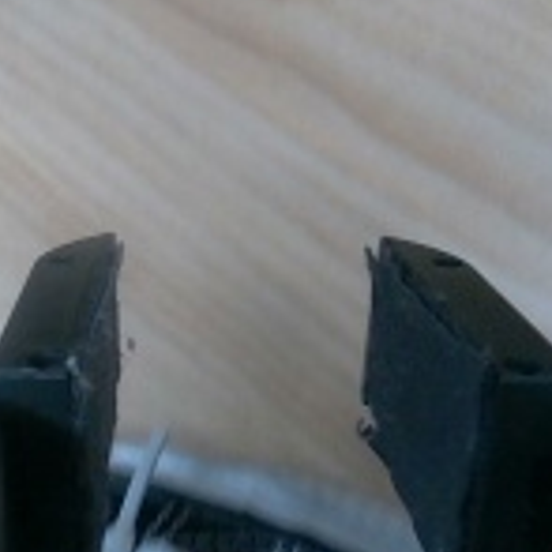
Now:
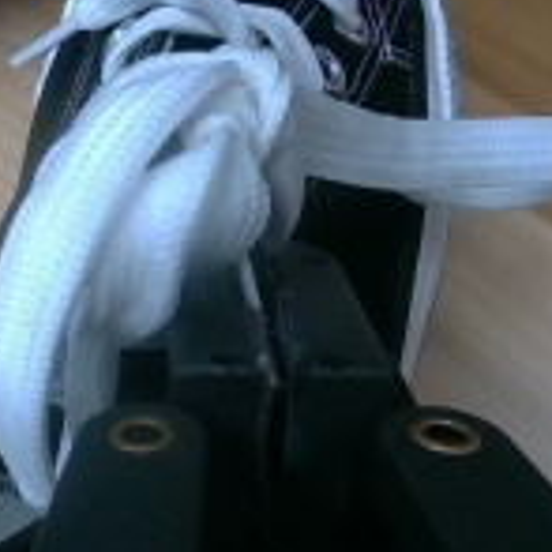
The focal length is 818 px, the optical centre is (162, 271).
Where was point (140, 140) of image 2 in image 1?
moved
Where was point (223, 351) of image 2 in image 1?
on the gripper
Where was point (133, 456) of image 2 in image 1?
on the gripper
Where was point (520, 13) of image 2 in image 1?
out of view
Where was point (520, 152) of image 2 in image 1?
out of view
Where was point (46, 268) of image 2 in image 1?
moved
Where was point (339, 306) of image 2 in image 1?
on the gripper
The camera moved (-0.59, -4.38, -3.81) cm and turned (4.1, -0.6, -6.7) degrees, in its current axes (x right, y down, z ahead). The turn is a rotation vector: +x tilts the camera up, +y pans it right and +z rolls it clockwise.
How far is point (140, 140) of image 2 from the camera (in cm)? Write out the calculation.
In image 1: it moved, so can't triangulate
Estimated depth ≈ 9.4 cm
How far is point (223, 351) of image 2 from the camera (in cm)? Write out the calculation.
In image 1: it moves with the camera, so can't triangulate
Estimated depth ≈ 8.5 cm
